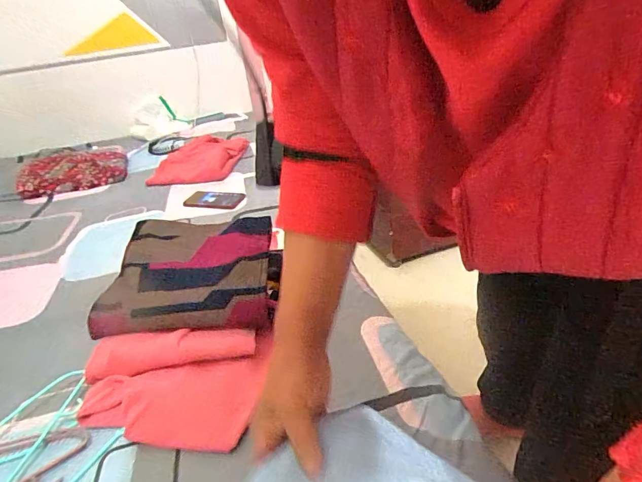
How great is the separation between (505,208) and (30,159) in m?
1.536

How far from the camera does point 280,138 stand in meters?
0.392

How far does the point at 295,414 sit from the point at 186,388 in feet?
0.885

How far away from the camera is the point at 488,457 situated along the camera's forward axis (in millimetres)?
447

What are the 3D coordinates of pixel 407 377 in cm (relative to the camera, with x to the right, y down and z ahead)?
(11.8, 18.6, 54.4)

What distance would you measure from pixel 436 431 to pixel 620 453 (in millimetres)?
247

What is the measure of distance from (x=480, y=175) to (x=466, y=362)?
1297 mm

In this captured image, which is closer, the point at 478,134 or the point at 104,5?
the point at 478,134

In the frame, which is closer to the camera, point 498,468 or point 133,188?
point 498,468

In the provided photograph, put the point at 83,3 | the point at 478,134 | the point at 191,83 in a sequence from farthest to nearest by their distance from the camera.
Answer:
the point at 191,83
the point at 83,3
the point at 478,134

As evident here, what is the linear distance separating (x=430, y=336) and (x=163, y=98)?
1397 mm

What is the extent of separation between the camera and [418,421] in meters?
0.483

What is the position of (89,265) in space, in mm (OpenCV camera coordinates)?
(-556, 59, 962)

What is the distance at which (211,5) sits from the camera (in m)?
1.725

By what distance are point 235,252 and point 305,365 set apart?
1.143 ft

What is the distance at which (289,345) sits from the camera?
1.163 ft

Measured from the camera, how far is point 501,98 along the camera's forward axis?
0.184 meters

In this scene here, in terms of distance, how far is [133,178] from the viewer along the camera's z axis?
1.452m

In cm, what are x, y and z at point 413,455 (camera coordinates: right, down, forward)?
(8.4, 19.6, 36.6)

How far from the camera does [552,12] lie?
15.7cm

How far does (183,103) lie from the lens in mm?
1660

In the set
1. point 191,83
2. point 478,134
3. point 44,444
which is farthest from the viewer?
point 191,83

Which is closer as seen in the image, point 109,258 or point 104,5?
point 109,258
